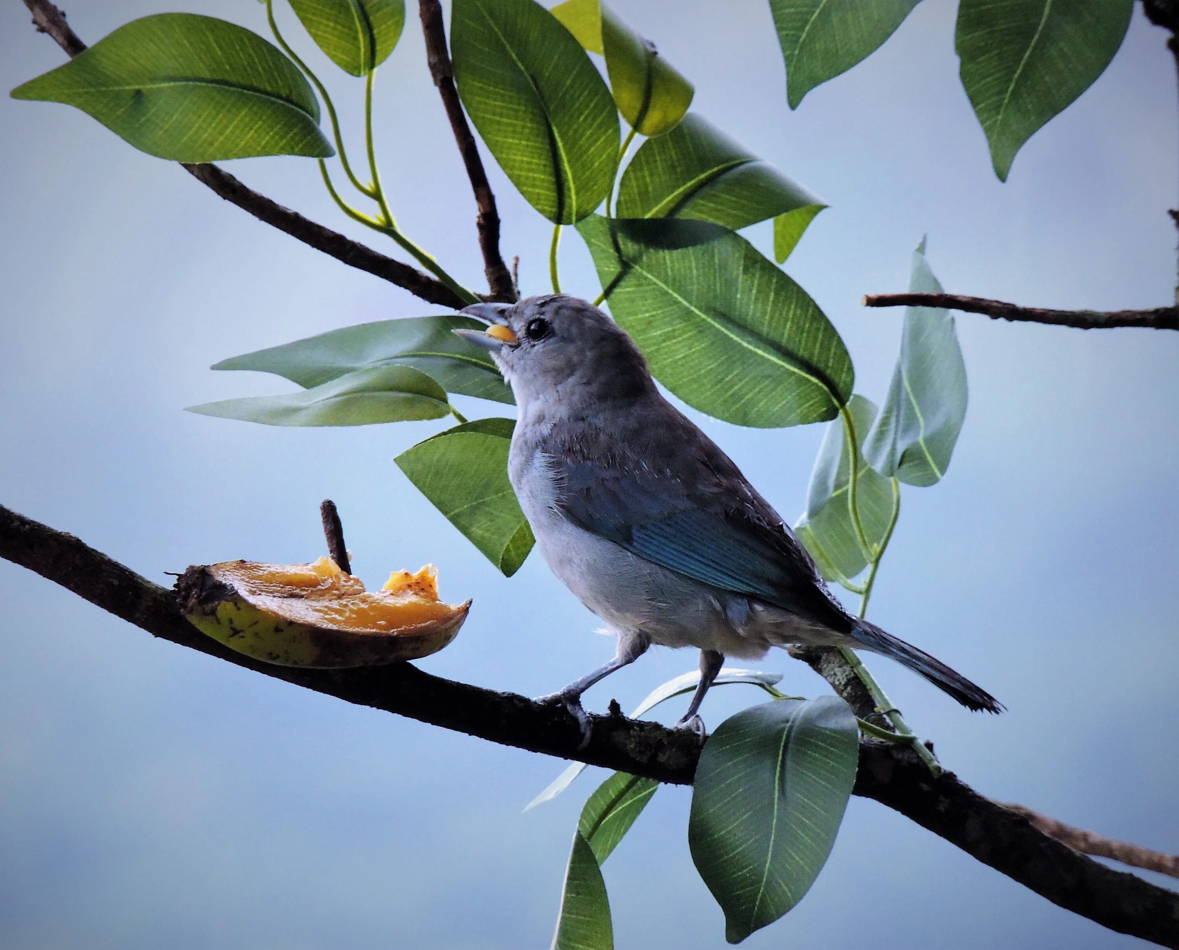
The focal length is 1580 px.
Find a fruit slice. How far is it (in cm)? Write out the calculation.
Pixel: (317, 612)
Edge pixels: (178, 598), (461, 624)
Size in pixels = sqrt((461 - 178)**2 + (624 - 598)**2) = 284 px
True size ~ 6.7 cm
Distance = focal length * true size / size in pixels = 1580 * 6.7 / 284 = 37.3 cm
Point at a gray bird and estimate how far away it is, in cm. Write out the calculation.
Pixel: (657, 512)
Edge pixels: (468, 309), (987, 710)
Size in pixels = sqrt((987 - 468)**2 + (710 - 309)**2) = 656 px
True size ~ 19.0 cm
Distance = focal length * true size / size in pixels = 1580 * 19.0 / 656 = 45.8 cm
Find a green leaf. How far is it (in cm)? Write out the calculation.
Pixel: (189, 91)
Edge pixels: (14, 88), (318, 112)
Size in pixels = sqrt((318 - 14)**2 + (112 - 88)**2) = 305 px
True size ~ 8.2 cm
Distance = focal length * true size / size in pixels = 1580 * 8.2 / 305 = 42.5 cm
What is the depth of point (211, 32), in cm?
42.4
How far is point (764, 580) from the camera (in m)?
0.436
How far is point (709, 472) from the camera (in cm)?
47.1
